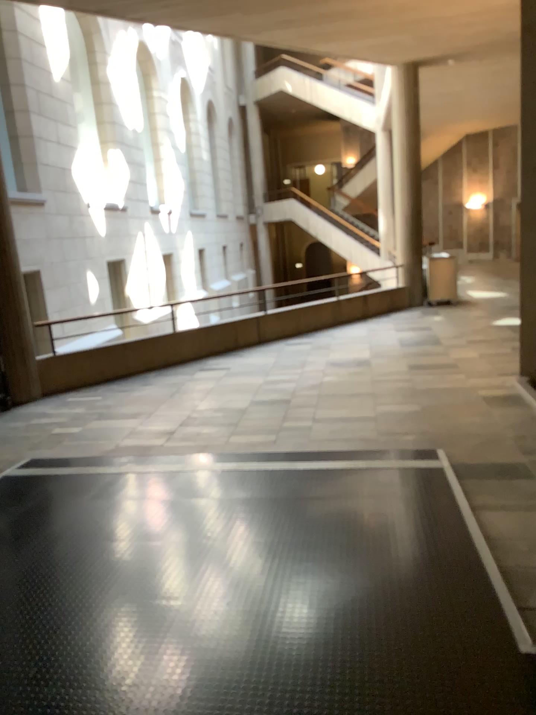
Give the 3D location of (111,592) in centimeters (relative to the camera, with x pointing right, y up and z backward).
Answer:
(-76, -119, -285)

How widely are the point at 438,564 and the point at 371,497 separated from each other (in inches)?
35.8

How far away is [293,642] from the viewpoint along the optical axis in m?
2.39

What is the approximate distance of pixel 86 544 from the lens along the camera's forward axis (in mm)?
3391

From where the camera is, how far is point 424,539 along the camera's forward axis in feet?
10.5

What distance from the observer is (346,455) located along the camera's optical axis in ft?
15.1

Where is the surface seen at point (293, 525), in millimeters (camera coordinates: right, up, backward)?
(155, -1035, -3439)

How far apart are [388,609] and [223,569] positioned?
0.86 meters

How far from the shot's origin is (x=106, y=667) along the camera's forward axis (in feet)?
7.54

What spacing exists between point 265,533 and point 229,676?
3.79 ft

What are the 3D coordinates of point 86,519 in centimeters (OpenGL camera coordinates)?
(-114, -108, -369)

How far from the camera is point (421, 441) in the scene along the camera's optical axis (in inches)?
191

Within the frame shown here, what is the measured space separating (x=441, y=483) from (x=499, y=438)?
3.64ft

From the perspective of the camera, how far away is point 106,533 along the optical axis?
3.51 meters

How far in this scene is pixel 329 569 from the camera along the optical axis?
2.93 m

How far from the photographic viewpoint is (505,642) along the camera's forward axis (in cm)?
233
